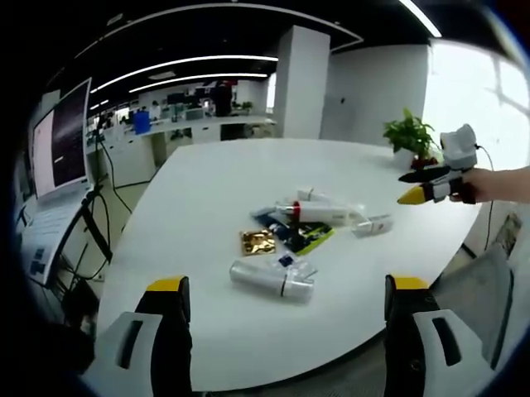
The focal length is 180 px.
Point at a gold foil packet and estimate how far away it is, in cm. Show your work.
Location: (257, 243)
Endpoints: (242, 244), (274, 240)
Apparent size = sqrt((274 - 242)^2 + (244 - 240)^2) = 32 px
Actual size ≈ 6.1 cm
Depth = focal length * actual size / apparent size = 180 * 6.1 / 32 = 34.3 cm
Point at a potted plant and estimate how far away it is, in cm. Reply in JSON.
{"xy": [409, 136], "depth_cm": 76.2}
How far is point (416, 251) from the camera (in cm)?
31.1
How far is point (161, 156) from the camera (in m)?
2.458
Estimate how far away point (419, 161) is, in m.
0.844
